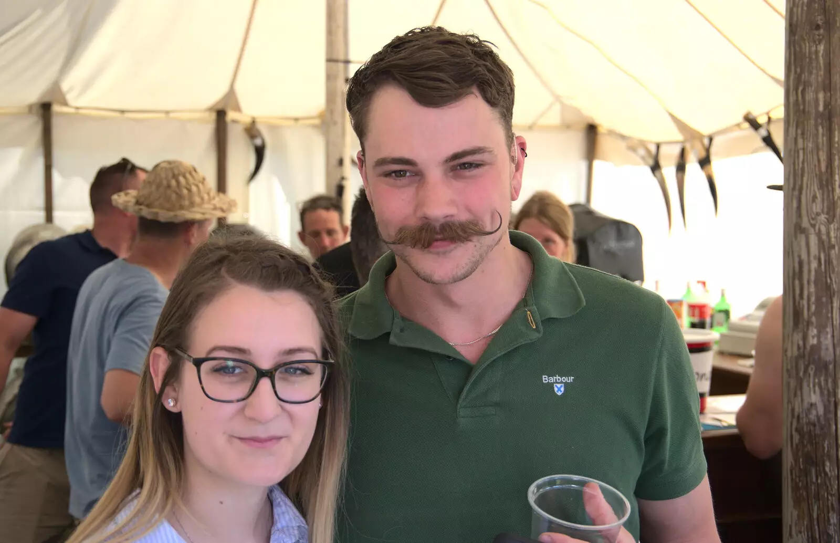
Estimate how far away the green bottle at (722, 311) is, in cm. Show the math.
Edge pixels: (723, 288), (720, 333)
Actual size: about 34.7 cm
Size in the image = sqrt((723 - 720)^2 + (333 - 288)^2) = 45 px
Focal length: about 710 px
Depth = focal length * actual size / size in the image = 710 * 34.7 / 45 = 547.5 cm
